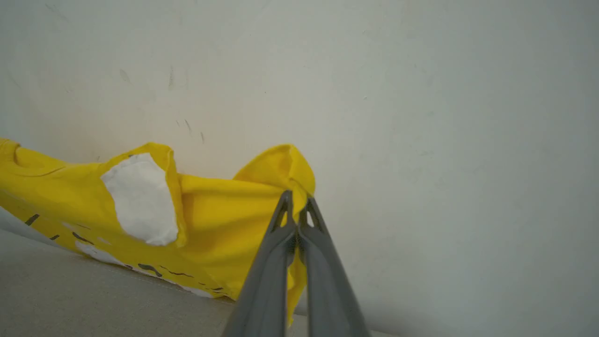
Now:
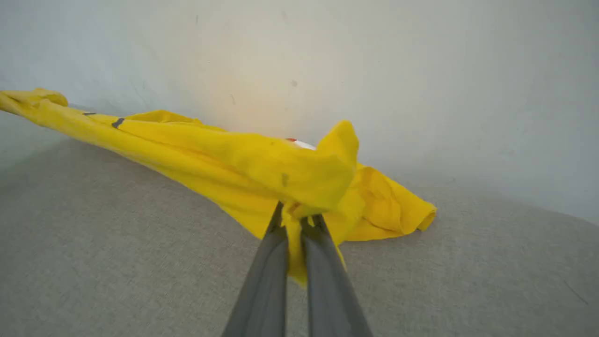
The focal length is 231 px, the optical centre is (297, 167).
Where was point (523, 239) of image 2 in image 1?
out of view
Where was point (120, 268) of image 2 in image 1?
out of view
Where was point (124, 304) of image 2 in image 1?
out of view
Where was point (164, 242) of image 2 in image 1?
out of view
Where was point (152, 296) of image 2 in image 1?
out of view
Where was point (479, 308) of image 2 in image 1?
out of view
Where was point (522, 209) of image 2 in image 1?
out of view
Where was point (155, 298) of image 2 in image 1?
out of view
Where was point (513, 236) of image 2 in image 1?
out of view
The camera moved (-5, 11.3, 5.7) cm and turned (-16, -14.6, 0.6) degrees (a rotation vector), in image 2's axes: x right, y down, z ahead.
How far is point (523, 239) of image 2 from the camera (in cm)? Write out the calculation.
Match in image 1: out of view, so can't triangulate
Depth ~ 23.0 cm
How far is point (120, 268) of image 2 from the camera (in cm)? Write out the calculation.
Match in image 1: out of view, so can't triangulate
Depth ~ 19.1 cm
